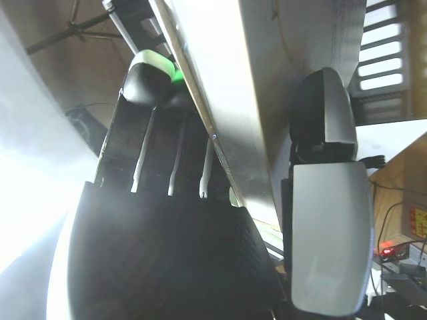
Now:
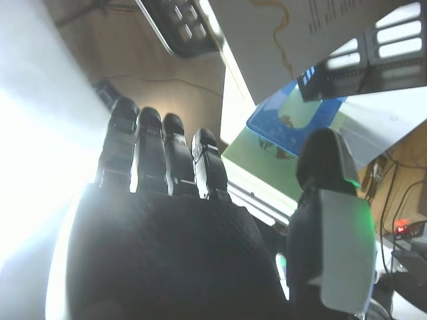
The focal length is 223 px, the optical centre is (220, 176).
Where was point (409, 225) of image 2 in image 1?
[395, 247]
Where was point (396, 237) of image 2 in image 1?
[383, 259]
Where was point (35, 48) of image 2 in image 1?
[4, 77]
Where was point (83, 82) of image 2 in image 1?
[57, 112]
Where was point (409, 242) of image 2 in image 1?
[396, 264]
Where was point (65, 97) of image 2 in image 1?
[37, 128]
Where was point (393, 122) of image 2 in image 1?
[375, 150]
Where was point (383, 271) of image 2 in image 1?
[374, 294]
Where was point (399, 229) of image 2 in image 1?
[386, 251]
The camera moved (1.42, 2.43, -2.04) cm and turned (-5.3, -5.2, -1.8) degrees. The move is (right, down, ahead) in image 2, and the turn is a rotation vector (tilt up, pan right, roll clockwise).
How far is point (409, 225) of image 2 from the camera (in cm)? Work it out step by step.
Match in image 1: (395, 247)
Lens distortion: too large to triangulate
Depth by eye ≈ 61.3 cm
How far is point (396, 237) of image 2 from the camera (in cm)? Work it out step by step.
Match in image 1: (383, 259)
Lens distortion: too large to triangulate
Depth by eye ≈ 63.2 cm
